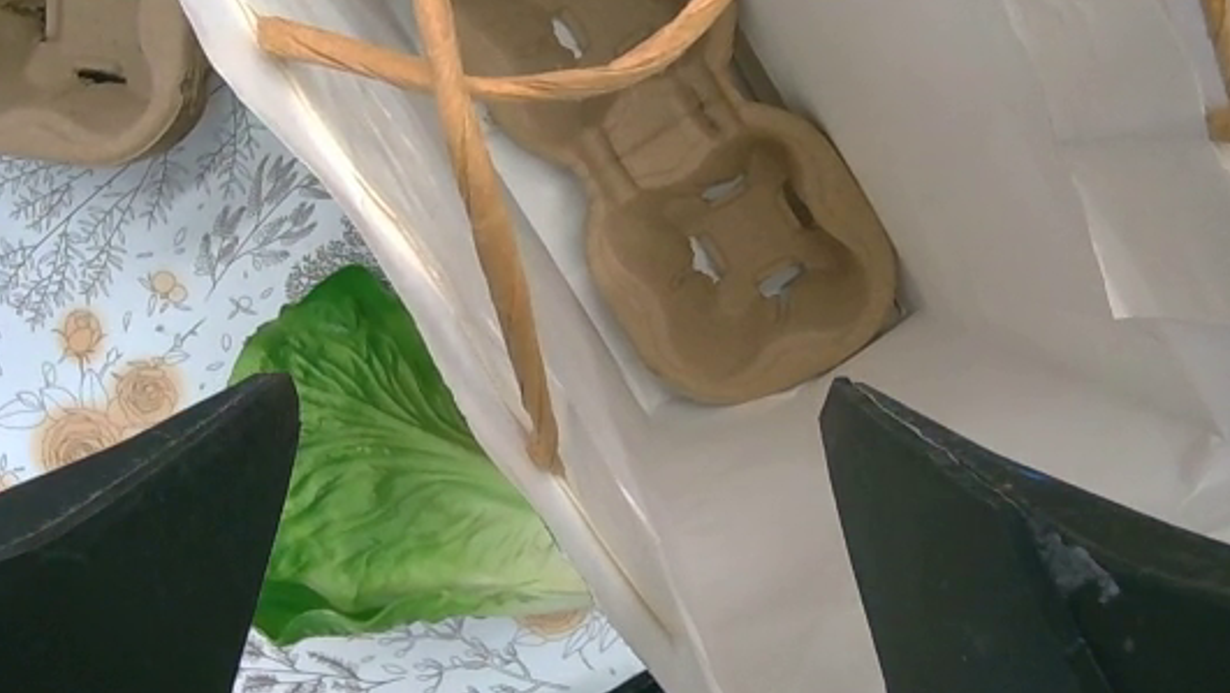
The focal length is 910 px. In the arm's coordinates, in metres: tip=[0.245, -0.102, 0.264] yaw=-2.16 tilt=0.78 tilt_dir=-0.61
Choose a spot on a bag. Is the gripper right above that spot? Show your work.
Bag: pixel (969, 1)
Where the gripper would land: (559, 398)
Error right in the image ≈ 0.083 m
Error up in the image ≈ 0.072 m
Image right, in the arm's axes = (cos(yaw), sin(yaw)) = (cos(-2.16), sin(-2.16)) = (-0.556, -0.831)
Image up, in the arm's axes = (-sin(yaw), cos(yaw)) = (0.831, -0.556)
Move = error right × image right + error up × image up = 0.083 × (-0.556, -0.831) + 0.072 × (0.831, -0.556) = (0.014, -0.109) m
New position = tip + move = (0.245, -0.102) + (0.014, -0.109) = (0.259, -0.211) m
Length of the move = √(0.014² + (-0.109)²) = 0.110 m
Lined up (within 0.02 m)? 0.110 ≥ 0.02, so no
